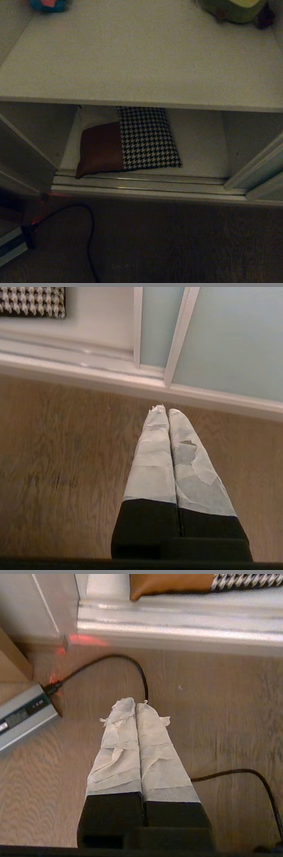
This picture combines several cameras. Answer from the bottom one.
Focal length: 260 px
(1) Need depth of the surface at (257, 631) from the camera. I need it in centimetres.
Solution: 68.7 cm.
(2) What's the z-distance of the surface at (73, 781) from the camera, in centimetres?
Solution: 63.3 cm.
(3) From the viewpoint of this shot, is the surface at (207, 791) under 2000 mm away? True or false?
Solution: True.
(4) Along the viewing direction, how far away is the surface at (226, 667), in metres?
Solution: 0.740 m.
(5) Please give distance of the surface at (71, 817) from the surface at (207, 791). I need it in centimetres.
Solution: 34.8 cm.
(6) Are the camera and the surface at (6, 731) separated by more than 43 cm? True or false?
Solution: True.
